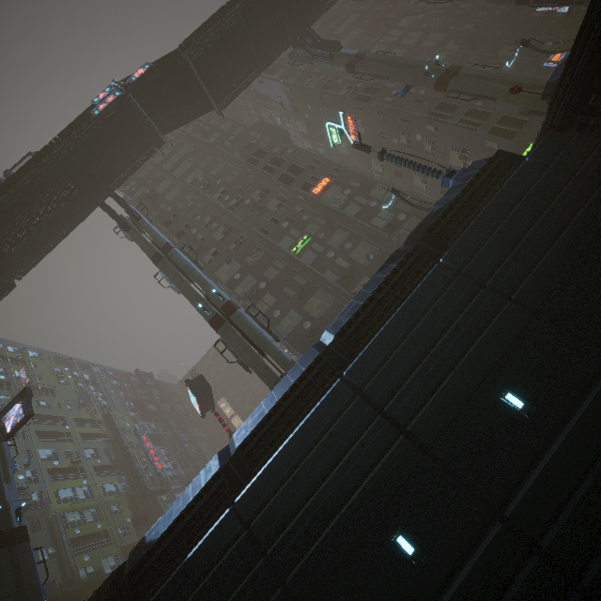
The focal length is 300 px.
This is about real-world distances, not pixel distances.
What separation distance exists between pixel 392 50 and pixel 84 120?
3575 centimetres

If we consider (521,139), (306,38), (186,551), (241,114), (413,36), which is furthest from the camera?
(241,114)

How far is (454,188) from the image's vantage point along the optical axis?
46.8 feet

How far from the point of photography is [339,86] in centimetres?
3519

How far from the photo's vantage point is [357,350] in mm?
12016

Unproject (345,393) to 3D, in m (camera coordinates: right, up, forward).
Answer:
(1.64, -3.43, 11.05)

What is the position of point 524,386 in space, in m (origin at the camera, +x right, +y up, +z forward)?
(7.16, -2.75, 9.61)

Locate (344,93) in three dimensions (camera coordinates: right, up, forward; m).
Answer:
(5.01, 23.75, 34.47)

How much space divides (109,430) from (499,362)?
56.8 m

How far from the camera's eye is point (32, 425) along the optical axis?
3906 cm

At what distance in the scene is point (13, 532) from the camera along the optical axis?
17.8m

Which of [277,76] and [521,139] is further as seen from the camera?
[277,76]

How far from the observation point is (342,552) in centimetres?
912

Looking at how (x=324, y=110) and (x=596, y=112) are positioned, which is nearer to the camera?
(x=596, y=112)

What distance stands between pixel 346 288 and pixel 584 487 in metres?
17.4

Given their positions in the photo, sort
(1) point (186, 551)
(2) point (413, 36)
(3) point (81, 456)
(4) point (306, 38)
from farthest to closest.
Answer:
(3) point (81, 456), (2) point (413, 36), (4) point (306, 38), (1) point (186, 551)

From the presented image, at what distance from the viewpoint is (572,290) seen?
33.8 feet

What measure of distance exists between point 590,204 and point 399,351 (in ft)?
29.3

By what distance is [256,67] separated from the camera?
2891 cm

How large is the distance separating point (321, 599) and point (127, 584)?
747cm

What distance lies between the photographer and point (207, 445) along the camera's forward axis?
236 feet

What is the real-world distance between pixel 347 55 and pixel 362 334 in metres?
28.7

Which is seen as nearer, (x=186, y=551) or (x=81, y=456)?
(x=186, y=551)
